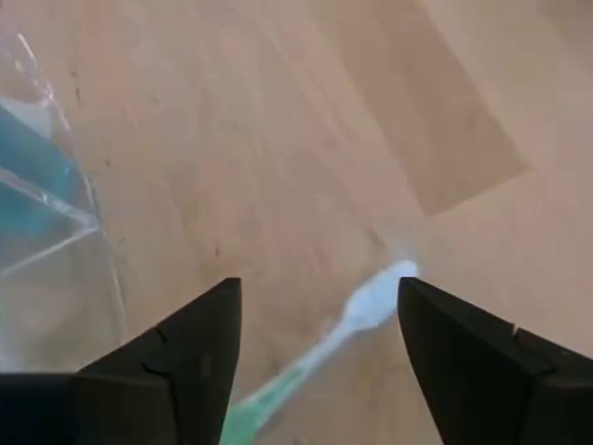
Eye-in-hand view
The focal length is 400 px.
What is the depth value of point column 36, row 288?
15.9 centimeters
camera to point column 560, row 267 distance pls
15.6 centimeters
Find the distance between point column 360, row 45 and the camera.
18.3 centimeters
Estimate the camera's range to point column 362, row 186.
16.6 centimeters
At what distance from the camera does point column 54, row 319 appear?
15.6 centimeters
How much further away from here is point column 94, row 126 than point column 281, row 371?
2.8 centimeters
